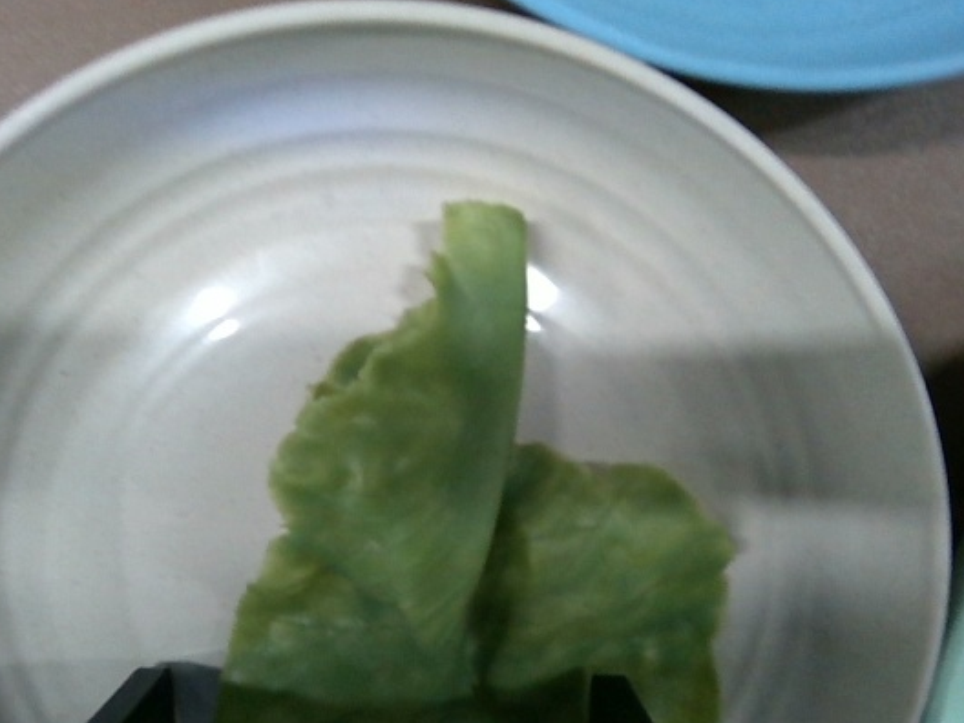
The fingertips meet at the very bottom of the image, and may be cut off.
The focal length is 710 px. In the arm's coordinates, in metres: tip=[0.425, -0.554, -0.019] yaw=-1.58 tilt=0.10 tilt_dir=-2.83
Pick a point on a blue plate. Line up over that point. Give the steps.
Blue plate: at (773, 41)
Spot straight below the gripper: (383, 708)
Gap right in the image ≈ 0.070 m
Gap up in the image ≈ 0.135 m
Image right, in the arm's axes = (cos(yaw), sin(yaw)) = (cos(-1.58), sin(-1.58)) = (-0.009, -1.000)
Image up, in the arm's axes = (-sin(yaw), cos(yaw)) = (1.000, -0.009)
Move = gap right × image right + gap up × image up = 0.070 × (-0.009, -1.000) + 0.135 × (1.000, -0.009) = (0.134, -0.071) m
Goal = tip + move = (0.425, -0.554) + (0.134, -0.071) = (0.559, -0.625) m
Length of the move = √(0.134² + (-0.071)²) = 0.152 m
Lined up before moving (within 0.02 m)? 0.152 ≥ 0.02, so no
